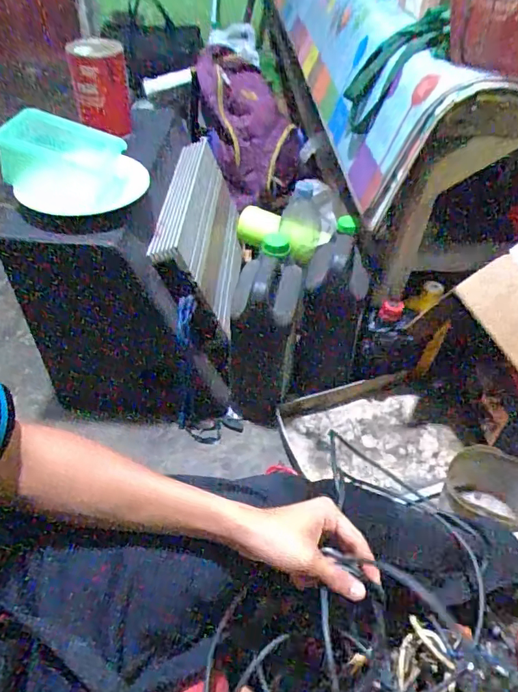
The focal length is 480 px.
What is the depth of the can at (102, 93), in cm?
97.5
